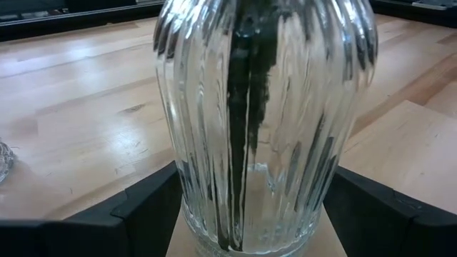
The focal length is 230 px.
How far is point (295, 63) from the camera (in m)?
0.057
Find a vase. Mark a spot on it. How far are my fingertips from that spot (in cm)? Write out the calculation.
Where the fingertips would meet: pixel (252, 171), depth ≈ 11.0 cm
Vase: pixel (265, 61), depth ≈ 5.6 cm
Forward = object depth - fingertip depth = 5.6 - 11.0 = -5.4 cm
Right of the fingertips ≈ -0.2 cm
Down from the fingertips ≈ -3.6 cm
Distance = sqrt(forward^2 + right^2 + down^2) = sqrt((-5.4)^2 + (-0.2)^2 + (-3.6)^2) = 6.5 cm
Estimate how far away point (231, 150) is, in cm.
6.7
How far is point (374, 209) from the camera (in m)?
0.070
